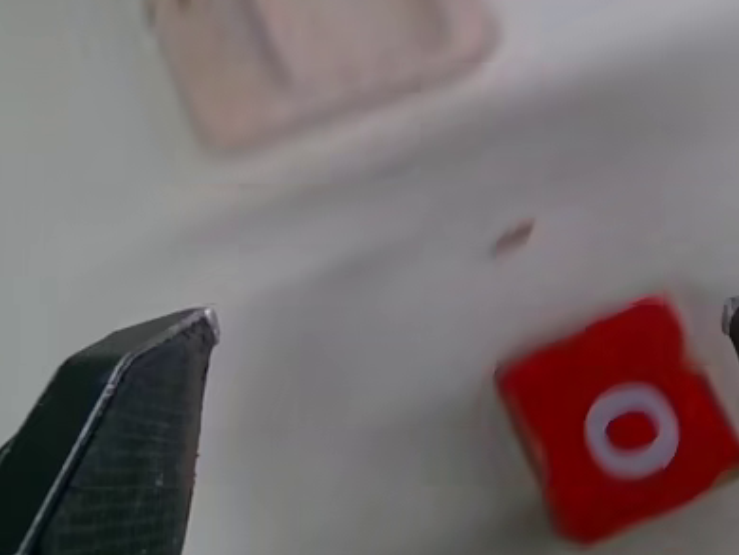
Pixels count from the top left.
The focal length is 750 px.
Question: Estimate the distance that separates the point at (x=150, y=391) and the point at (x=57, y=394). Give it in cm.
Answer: Approx. 1.1 cm

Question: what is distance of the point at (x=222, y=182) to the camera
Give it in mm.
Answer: Approx. 140 mm

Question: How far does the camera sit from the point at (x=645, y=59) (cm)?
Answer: Approx. 14.3 cm

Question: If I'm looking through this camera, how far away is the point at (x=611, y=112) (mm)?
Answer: Approx. 140 mm

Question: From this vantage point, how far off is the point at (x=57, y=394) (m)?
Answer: Approx. 0.072 m

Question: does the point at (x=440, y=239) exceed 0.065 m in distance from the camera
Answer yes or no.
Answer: Yes

